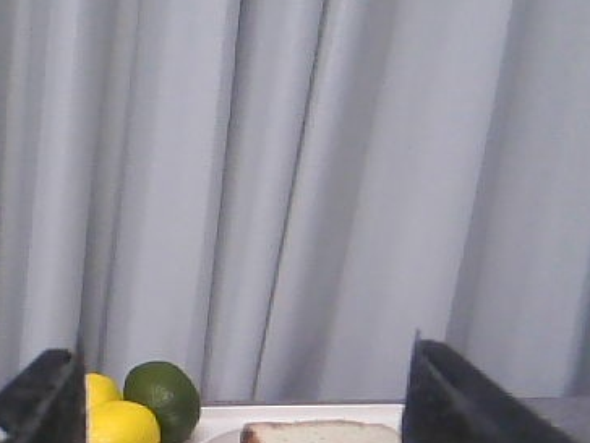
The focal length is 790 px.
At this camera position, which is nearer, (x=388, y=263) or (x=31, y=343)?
(x=31, y=343)

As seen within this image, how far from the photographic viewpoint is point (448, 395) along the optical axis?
0.334 feet

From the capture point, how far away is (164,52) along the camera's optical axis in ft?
2.436

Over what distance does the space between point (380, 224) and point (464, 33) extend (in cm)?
22.5

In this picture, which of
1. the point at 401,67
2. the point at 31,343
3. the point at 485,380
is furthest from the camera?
the point at 401,67

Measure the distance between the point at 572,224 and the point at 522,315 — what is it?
0.122m

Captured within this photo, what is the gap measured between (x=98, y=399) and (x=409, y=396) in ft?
1.843

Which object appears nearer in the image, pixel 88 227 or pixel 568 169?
pixel 88 227

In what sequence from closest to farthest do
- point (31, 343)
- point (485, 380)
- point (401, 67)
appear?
point (485, 380) < point (31, 343) < point (401, 67)

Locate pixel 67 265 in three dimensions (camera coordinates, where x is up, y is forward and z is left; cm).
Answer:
(-4.2, 74.6, 21.7)

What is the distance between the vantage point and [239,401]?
0.827 metres

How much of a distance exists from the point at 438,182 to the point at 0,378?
19.89 inches

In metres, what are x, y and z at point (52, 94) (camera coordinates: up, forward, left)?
(0.116, 0.714, 0.222)

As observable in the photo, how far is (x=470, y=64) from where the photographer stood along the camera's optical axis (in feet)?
2.829

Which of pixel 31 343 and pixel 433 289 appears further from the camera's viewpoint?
pixel 433 289

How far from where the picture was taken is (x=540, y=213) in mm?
954

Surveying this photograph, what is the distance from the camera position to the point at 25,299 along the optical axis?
756 millimetres

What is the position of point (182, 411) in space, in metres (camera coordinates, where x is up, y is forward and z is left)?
(-0.160, 0.669, 0.095)

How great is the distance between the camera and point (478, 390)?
0.101 meters

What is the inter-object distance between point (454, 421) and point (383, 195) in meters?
0.808

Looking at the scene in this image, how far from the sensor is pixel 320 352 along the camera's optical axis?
0.908m

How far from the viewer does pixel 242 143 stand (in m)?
0.790

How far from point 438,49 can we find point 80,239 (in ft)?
1.405
